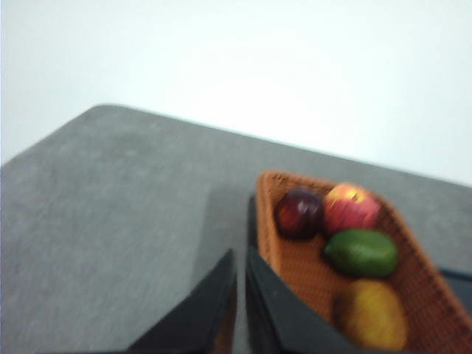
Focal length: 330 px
Which side should I shove the yellow-brown fruit from, right or left, so it slides out of the frame across the closer side edge?
left
Dragging the yellow-brown fruit to the left in the image: away from the centre or toward the centre?
toward the centre
